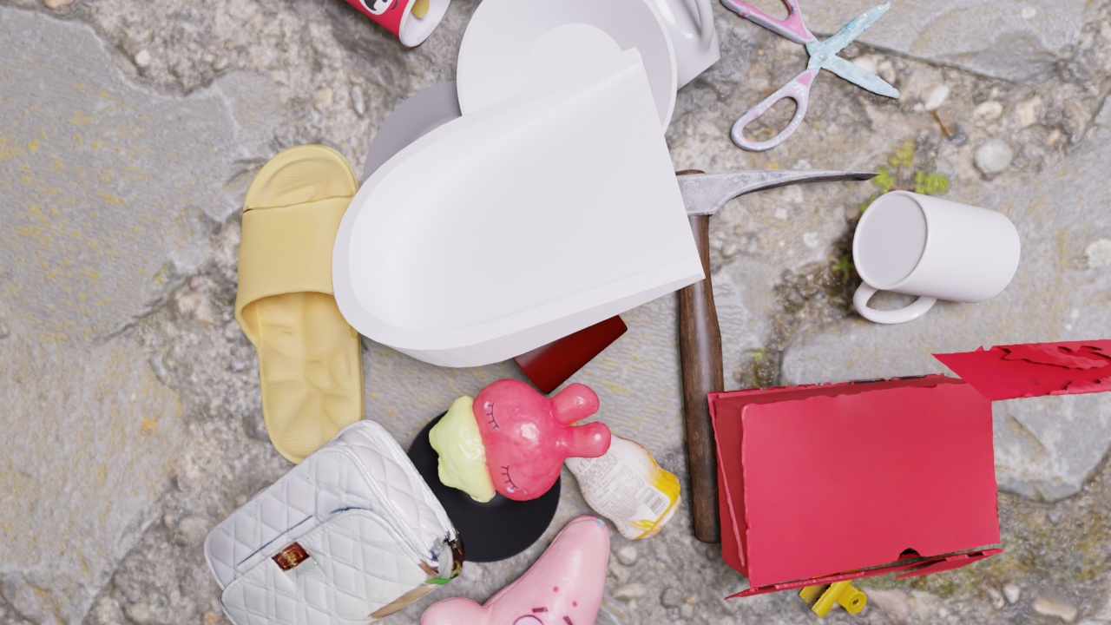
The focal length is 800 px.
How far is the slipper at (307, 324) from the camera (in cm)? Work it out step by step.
Edges: (293, 146), (303, 459)
Actual size across the line of sight ~ 25.1 cm
Apparent size = sqrt((303 - 293)**2 + (459 - 146)**2) = 313 px
Depth = focal length * actual size / apparent size = 800 * 25.1 / 313 = 64.2 cm
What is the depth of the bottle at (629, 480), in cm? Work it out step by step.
Edges: (569, 458), (654, 535)
Actual size across the line of sight ~ 9.1 cm
Apparent size = sqrt((654 - 569)**2 + (535 - 458)**2) = 115 px
Depth = focal length * actual size / apparent size = 800 * 9.1 / 115 = 63.3 cm
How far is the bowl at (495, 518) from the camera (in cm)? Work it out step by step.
Edges: (407, 450), (549, 525)
Actual size across the line of sight ~ 13.0 cm
Apparent size = sqrt((549 - 407)**2 + (525 - 450)**2) = 161 px
Depth = focal length * actual size / apparent size = 800 * 13.0 / 161 = 64.6 cm
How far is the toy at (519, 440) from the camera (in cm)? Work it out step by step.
Edges: (428, 440), (610, 440)
Actual size across the line of sight ~ 13.5 cm
Apparent size = 610 - 428 = 182 px
Depth = focal length * actual size / apparent size = 800 * 13.5 / 182 = 59.3 cm
